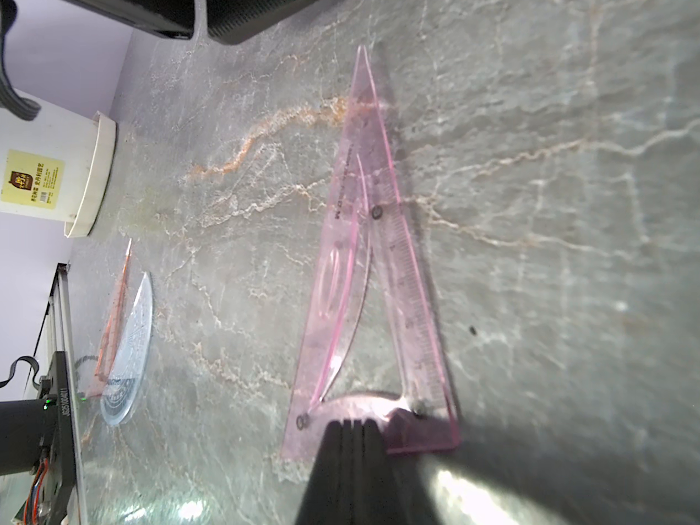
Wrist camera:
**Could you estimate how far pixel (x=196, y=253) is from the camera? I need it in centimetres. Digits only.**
21.3

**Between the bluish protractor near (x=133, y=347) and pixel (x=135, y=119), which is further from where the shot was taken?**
pixel (x=135, y=119)

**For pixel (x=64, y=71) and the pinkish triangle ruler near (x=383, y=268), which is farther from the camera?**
pixel (x=64, y=71)

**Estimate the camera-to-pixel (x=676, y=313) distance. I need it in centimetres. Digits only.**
6.5

